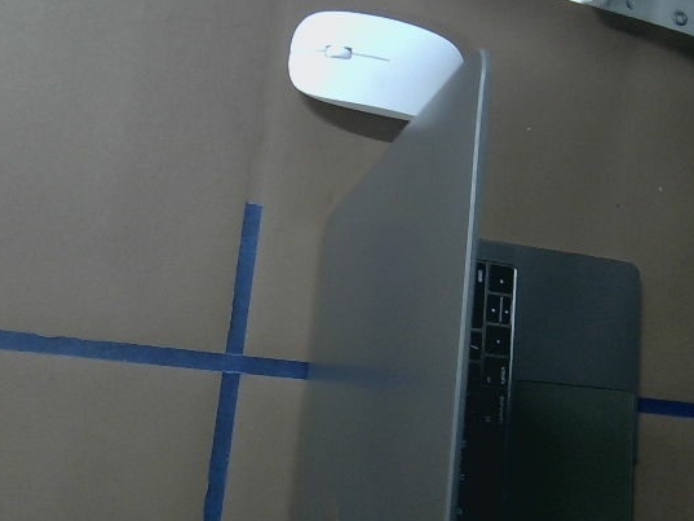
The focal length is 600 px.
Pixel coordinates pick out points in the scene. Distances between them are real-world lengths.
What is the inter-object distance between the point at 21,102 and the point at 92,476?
0.656 ft

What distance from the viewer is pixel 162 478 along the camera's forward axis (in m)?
0.313

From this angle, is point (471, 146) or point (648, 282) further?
point (648, 282)

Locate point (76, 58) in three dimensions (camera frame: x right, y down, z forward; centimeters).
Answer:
(-14.9, -11.1, 33.5)

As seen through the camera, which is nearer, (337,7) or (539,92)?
(337,7)

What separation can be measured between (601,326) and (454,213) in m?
0.266

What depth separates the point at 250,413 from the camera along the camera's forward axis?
0.328 m

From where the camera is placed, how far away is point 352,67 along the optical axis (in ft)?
1.143

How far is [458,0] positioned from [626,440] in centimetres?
30.3

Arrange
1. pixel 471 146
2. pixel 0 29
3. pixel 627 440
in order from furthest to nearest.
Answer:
pixel 627 440
pixel 0 29
pixel 471 146

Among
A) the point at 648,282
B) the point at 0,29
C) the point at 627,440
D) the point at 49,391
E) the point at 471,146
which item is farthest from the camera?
the point at 648,282

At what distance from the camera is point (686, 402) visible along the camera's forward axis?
0.394 metres

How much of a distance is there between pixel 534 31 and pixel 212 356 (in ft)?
0.983

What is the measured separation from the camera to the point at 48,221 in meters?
0.319

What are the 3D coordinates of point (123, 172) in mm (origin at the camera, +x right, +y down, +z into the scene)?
(-122, -48, 332)

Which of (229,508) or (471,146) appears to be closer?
(471,146)

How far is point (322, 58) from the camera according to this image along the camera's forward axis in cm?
34.8

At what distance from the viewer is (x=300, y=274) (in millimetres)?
346

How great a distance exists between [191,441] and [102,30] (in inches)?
9.16

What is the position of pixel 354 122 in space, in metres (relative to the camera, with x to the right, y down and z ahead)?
(0.005, -0.084, 0.368)

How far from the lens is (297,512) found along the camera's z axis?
0.305 m

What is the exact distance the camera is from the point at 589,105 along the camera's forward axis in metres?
0.410

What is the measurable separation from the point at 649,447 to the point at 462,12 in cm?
30.9
